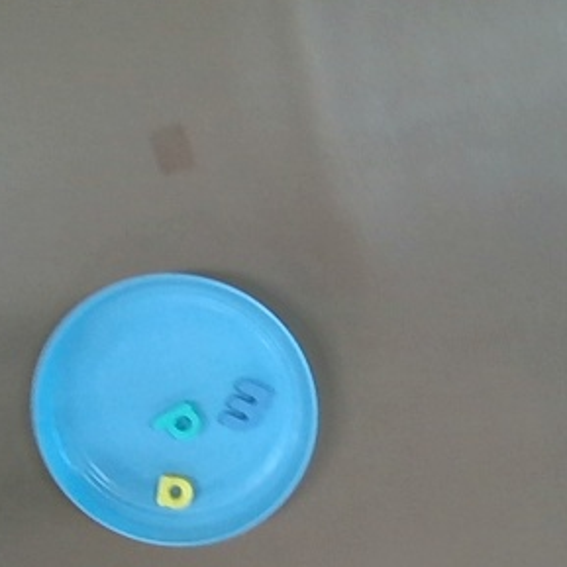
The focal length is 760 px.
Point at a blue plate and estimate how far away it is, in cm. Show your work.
Pixel: (173, 391)
Endpoints: (32, 410), (316, 410)
Apparent size = 316 - 32 = 284 px
Real size ≈ 19.7 cm
Distance from the camera = focal length × real size / apparent size = 760 × 19.7 / 284 = 52.7 cm
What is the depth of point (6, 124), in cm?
50.0
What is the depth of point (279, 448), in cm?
55.1
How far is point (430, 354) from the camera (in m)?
0.543
